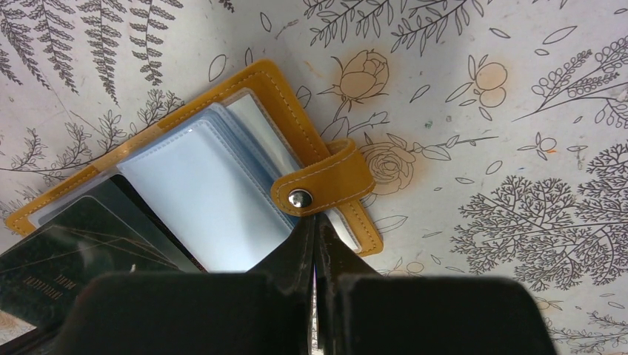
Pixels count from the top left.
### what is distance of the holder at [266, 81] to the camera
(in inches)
Approximately 4.7 inches.

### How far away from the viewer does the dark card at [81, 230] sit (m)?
0.144 metres, roughly.

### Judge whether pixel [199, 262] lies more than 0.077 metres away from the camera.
Yes.

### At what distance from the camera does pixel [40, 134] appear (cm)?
Approximately 15.1 centimetres.

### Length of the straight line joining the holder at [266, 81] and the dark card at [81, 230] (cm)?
About 10.9 centimetres.

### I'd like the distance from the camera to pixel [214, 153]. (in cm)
Its depth is about 12.5 centimetres.

